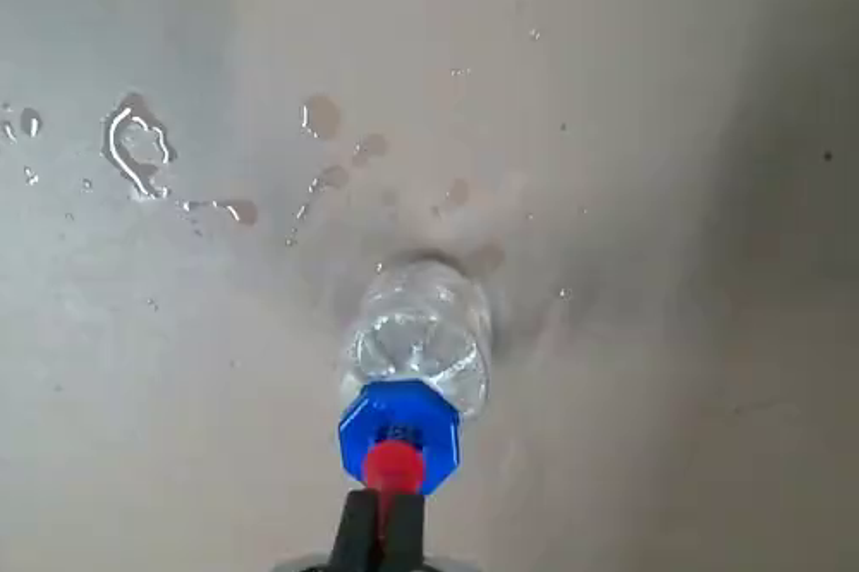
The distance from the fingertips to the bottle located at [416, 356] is 76 millimeters.
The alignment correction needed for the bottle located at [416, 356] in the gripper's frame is 5 millimeters right and 25 millimeters up.
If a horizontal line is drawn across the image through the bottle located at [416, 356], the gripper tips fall below it.
